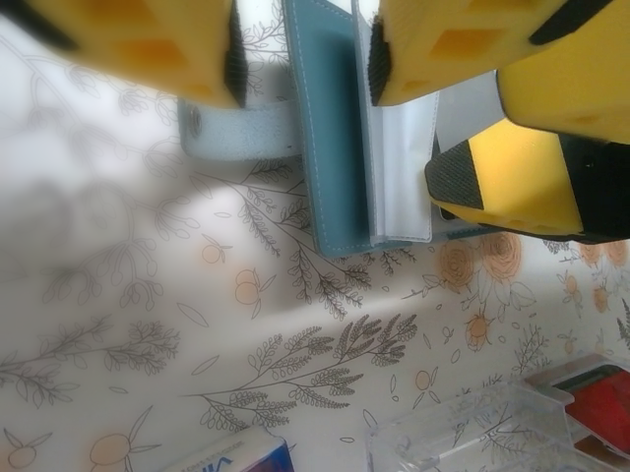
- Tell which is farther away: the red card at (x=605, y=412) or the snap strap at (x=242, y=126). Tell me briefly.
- It's the red card.
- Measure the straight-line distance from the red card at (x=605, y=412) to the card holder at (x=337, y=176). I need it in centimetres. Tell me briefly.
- I get 19.8 cm.
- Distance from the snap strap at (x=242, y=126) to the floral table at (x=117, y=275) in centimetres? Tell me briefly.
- The distance is about 6.7 cm.
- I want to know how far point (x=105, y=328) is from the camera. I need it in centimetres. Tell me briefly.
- It's 12.4 cm away.
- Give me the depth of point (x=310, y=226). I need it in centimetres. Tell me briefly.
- 16.7 cm.
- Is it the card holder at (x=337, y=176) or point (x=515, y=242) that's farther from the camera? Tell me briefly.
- That's point (x=515, y=242).
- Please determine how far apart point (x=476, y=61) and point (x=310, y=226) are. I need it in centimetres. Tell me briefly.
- Around 10.6 cm, point to point.
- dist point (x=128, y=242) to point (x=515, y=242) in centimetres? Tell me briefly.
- Best guess: 21.7 cm.
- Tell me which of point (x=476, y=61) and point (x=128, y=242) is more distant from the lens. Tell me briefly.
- Point (x=128, y=242) is more distant.
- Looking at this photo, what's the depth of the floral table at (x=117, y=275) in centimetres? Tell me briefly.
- Somewhere near 12.8 cm.
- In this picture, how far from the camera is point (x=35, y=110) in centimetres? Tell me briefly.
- 12.3 cm or so.
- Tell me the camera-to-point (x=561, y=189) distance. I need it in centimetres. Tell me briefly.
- The depth is 14.7 cm.
